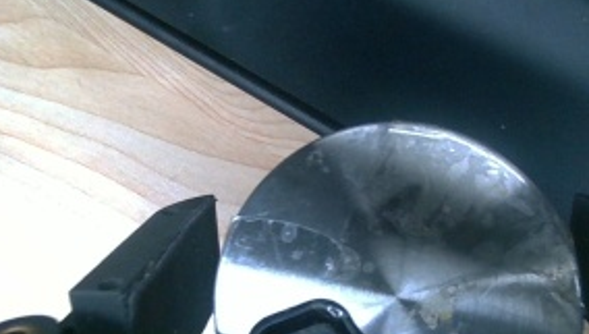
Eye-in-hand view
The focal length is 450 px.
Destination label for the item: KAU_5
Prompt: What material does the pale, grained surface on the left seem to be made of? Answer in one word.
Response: Wood

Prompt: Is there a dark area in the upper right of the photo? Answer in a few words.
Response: Yes, there is

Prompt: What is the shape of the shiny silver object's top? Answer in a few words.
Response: Round, like a disc

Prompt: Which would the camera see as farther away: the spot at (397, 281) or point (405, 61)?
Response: That's point (405, 61).

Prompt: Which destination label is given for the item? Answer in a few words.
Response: KAU_5

